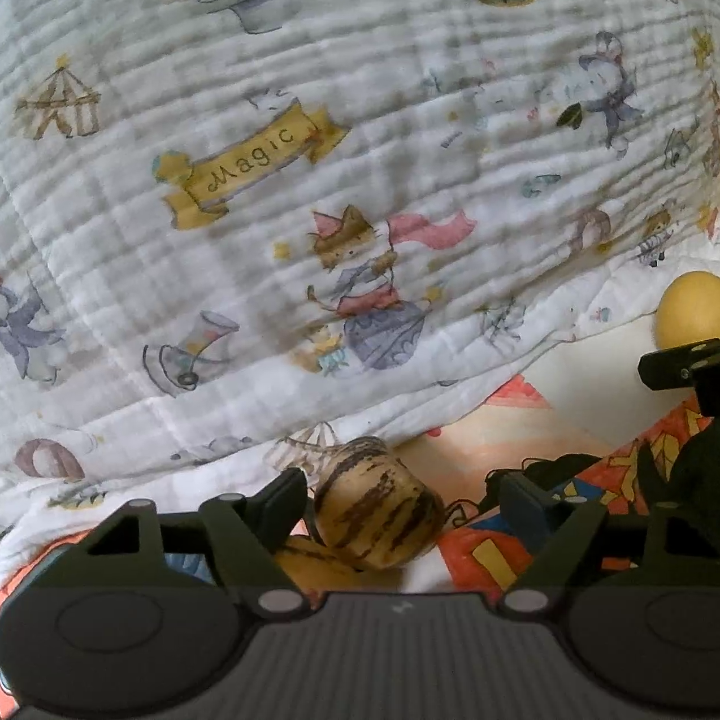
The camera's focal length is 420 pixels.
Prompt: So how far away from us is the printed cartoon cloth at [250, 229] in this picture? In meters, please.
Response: 0.141 m.

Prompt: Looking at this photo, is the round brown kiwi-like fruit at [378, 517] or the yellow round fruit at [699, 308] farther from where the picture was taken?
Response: The yellow round fruit.

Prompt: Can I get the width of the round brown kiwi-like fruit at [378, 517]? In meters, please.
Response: 0.047 m.

